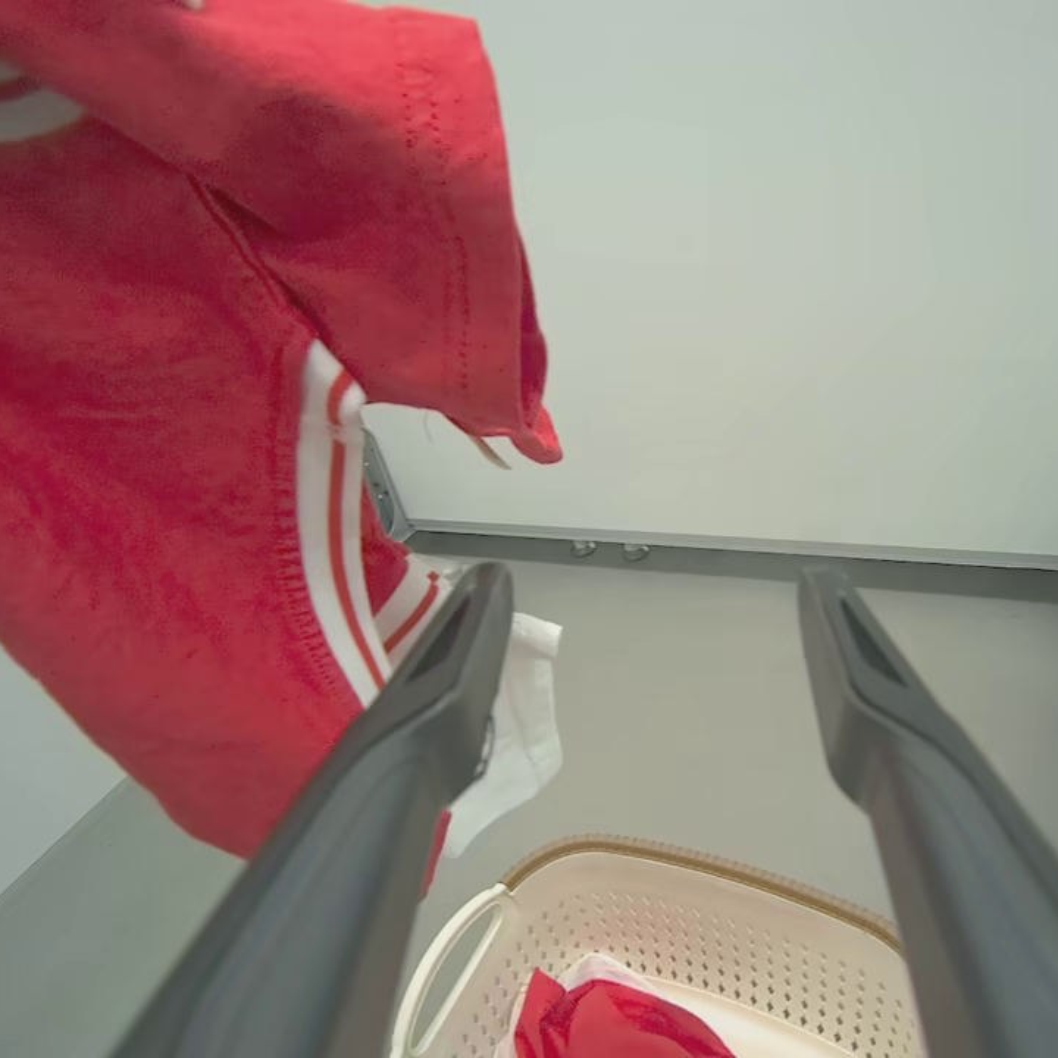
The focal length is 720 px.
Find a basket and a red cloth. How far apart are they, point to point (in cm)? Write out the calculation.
Basket: pixel (756, 949), depth ≈ 48.5 cm
Red cloth: pixel (600, 1019), depth ≈ 46.5 cm
Difference in the image plane ≈ 11.0 cm
Depth difference = 48.5 - 46.5 = 2.0 cm
Distance = sqrt(difference in the image plane^2 + depth difference^2) = sqrt(11.0^2 + 2.0^2) = 11.2 cm
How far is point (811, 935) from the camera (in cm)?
45.1
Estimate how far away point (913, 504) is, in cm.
80.9
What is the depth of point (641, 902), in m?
0.511
